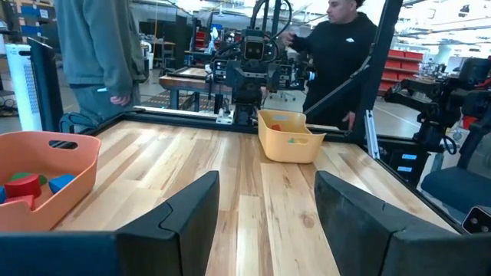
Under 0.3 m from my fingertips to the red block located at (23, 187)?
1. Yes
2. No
2. No
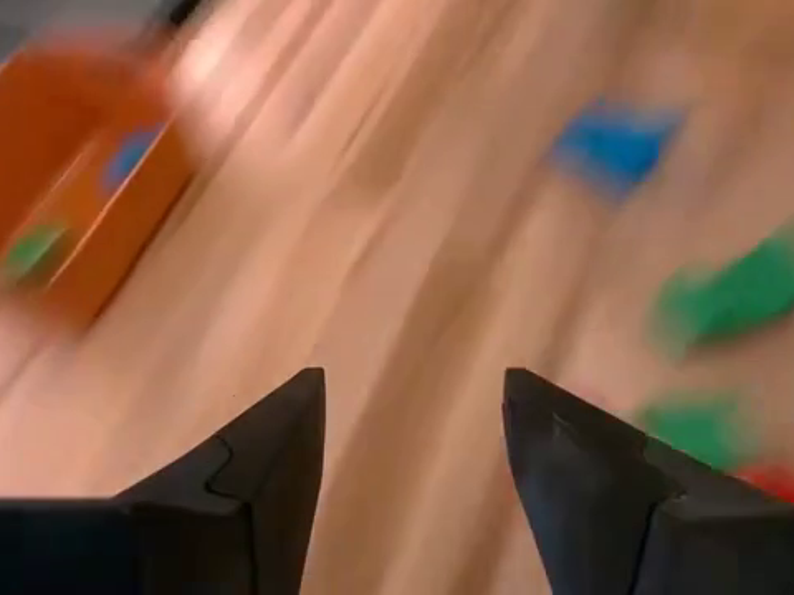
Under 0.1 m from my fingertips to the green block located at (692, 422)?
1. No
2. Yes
1. No
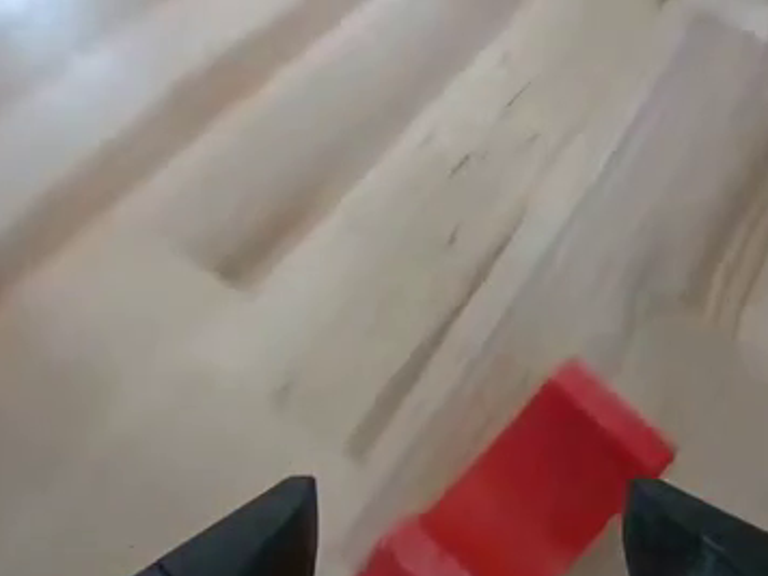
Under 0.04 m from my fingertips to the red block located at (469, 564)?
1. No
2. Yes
2. Yes
